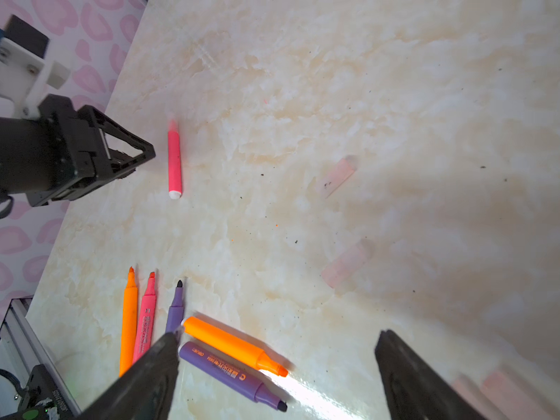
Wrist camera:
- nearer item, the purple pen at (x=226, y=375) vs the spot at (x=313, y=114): The purple pen at (x=226, y=375)
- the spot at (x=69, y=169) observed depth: 7.4 inches
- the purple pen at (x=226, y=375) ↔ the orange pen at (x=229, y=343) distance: 0.9 inches
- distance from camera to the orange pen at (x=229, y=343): 8.5 inches
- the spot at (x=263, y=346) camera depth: 8.3 inches
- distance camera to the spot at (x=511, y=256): 5.9 inches
